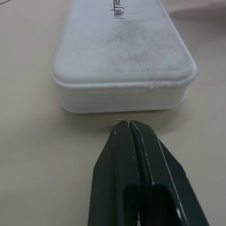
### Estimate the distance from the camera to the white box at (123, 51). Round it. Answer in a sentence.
The estimated depth of the white box at (123, 51) from the camera is 10 cm.

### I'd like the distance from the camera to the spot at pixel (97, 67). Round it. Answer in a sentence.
Relative to the camera, the spot at pixel (97, 67) sits at a depth of 9 cm.

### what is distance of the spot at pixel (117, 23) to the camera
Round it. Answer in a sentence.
The distance between the camera and the spot at pixel (117, 23) comes out to 12 cm.

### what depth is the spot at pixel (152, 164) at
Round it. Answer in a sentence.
Measured from the camera, the spot at pixel (152, 164) is 6 cm away.

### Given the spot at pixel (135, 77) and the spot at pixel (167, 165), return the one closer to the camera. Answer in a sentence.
Checking the spot at pixel (135, 77) against the spot at pixel (167, 165), the one with less depth is the spot at pixel (167, 165).

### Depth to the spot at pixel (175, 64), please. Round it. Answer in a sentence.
Measured from the camera, the spot at pixel (175, 64) is 10 cm away.

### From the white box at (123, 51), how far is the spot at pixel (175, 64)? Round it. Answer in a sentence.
The Euclidean distance from the white box at (123, 51) to the spot at pixel (175, 64) measures 3 cm.

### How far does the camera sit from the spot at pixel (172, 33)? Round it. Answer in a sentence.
Along the camera's viewing axis, the spot at pixel (172, 33) is 11 cm out.

